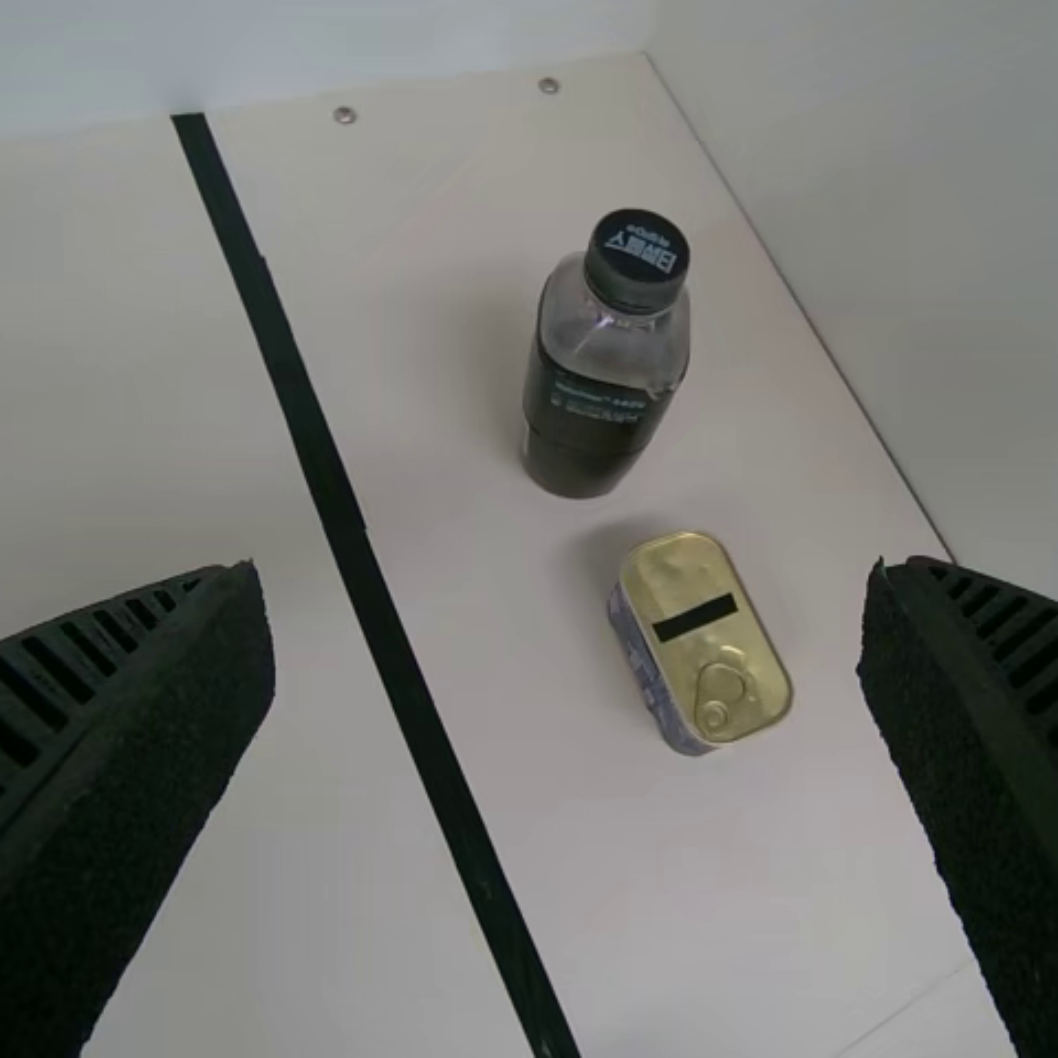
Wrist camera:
**Question:** Before I do anything, I need to know how wide the dark bottle is. I need it in centimetres.
**Answer:** 6.8 cm

**Question:** How much jaw opening does the upright tin require in centimetres?
**Answer:** 6.4 cm

**Question:** What size is the upright tin along its longest edge in centimetres?
**Answer:** 9.9 cm

**Question:** distance camera the dark bottle
I need it in centimetres.
**Answer:** 35.9 cm

**Question:** Work out how far the upright tin is from the camera's viewpoint. I need it in centimetres.
**Answer:** 40.2 cm

